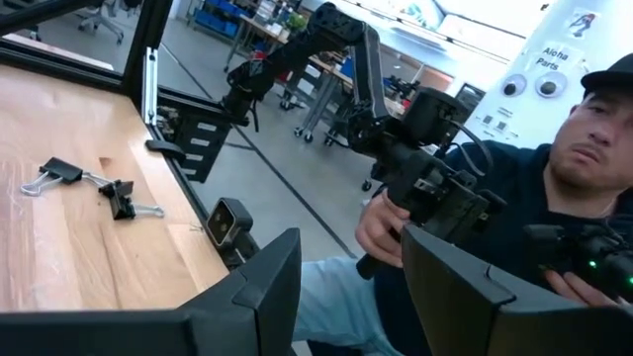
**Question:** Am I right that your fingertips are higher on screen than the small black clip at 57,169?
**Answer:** no

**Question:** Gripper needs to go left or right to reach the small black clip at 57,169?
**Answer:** left

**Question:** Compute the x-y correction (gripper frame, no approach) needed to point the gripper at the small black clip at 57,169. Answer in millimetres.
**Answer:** 297 millimeters left, then 51 millimeters down

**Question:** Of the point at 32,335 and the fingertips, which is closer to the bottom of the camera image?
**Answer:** the point at 32,335

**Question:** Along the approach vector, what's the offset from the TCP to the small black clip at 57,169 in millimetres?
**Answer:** around 232 millimeters

